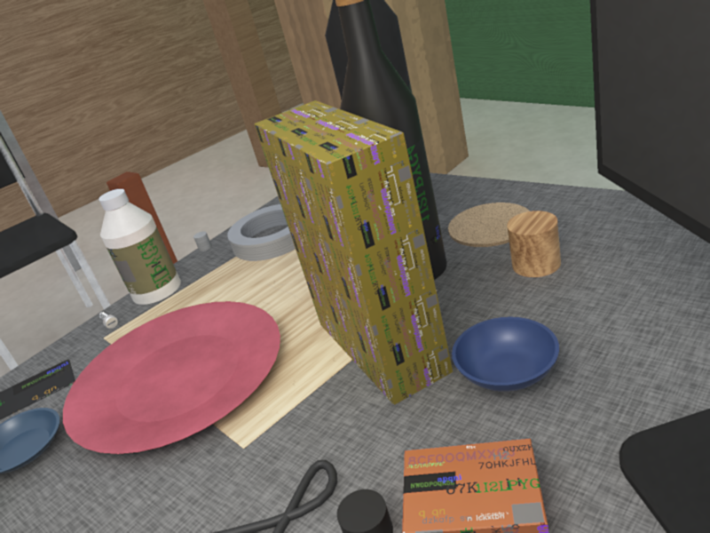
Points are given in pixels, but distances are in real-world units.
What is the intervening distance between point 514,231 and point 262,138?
261 millimetres

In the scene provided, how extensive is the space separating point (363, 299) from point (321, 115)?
0.157 metres

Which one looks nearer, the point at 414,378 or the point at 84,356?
the point at 414,378

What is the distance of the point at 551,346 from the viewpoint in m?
0.510

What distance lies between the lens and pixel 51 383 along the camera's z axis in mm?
673

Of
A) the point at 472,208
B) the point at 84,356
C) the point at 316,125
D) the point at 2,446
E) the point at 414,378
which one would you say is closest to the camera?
the point at 316,125

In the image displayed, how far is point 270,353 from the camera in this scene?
23.65 inches

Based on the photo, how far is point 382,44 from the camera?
0.712 meters

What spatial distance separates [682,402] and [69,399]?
1.776ft

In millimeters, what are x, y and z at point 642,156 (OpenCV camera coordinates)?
(195, -74, 425)

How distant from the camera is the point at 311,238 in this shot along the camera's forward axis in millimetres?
527

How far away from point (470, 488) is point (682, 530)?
12.3 centimetres

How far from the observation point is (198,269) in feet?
2.698

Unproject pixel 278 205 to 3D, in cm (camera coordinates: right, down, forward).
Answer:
(-10.8, -8.5, 87.7)

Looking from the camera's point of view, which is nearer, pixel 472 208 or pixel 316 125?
pixel 316 125

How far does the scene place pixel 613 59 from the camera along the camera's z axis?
423 mm

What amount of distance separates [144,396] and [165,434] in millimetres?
82

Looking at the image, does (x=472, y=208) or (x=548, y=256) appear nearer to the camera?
(x=548, y=256)

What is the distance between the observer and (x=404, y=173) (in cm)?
44.1

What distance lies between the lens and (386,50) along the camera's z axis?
71.6 centimetres

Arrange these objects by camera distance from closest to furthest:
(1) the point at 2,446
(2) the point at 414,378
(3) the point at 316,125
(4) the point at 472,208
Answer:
(3) the point at 316,125, (2) the point at 414,378, (1) the point at 2,446, (4) the point at 472,208

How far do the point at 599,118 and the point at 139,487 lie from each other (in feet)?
1.518

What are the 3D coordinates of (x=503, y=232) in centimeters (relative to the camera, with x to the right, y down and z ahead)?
(16.9, -3.9, 71.0)
